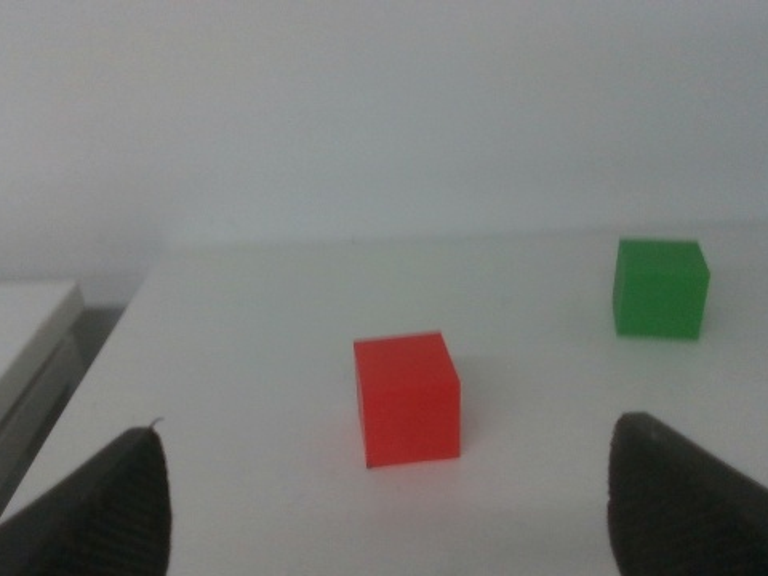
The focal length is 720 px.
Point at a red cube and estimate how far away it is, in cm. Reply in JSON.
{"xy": [407, 397], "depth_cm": 36.4}
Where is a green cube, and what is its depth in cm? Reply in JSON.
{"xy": [661, 288], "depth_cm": 45.9}
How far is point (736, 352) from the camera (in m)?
0.46
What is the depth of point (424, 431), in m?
0.38
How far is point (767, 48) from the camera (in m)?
0.57
